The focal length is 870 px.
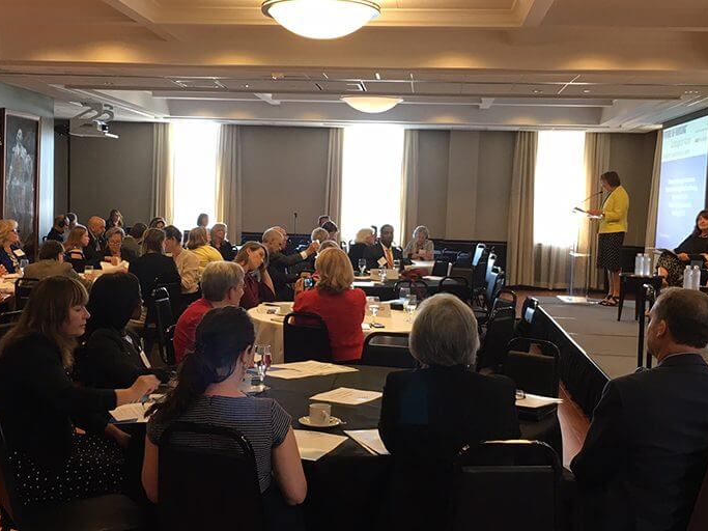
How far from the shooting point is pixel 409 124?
53.0 ft

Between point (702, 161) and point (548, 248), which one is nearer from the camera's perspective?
point (702, 161)

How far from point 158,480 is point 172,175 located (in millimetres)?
15211

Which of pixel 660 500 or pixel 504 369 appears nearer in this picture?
pixel 660 500

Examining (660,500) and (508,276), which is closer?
(660,500)

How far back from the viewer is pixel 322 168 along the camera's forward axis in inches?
682

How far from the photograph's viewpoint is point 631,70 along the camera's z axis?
29.6ft

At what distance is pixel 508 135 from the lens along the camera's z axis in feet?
56.4

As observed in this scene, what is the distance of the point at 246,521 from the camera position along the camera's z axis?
2502mm

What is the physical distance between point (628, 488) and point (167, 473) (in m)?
1.49

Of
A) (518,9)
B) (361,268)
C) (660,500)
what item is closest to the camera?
(660,500)

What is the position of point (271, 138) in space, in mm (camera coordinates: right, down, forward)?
(-1656, -2534, 17339)

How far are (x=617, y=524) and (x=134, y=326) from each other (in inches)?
211

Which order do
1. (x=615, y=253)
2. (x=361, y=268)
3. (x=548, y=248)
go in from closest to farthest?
(x=361, y=268), (x=615, y=253), (x=548, y=248)

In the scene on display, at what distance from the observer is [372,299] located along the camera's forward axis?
6819mm

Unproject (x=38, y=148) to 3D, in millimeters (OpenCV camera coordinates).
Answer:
(-4516, -1672, 12326)

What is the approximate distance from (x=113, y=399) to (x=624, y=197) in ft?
33.1

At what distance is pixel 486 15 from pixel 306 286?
306cm

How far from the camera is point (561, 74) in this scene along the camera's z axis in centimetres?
930

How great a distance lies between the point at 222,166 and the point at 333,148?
2228 millimetres

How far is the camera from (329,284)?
211 inches

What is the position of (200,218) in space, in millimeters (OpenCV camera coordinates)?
(-2545, -782, 14365)

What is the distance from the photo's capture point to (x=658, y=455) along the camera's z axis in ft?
9.34
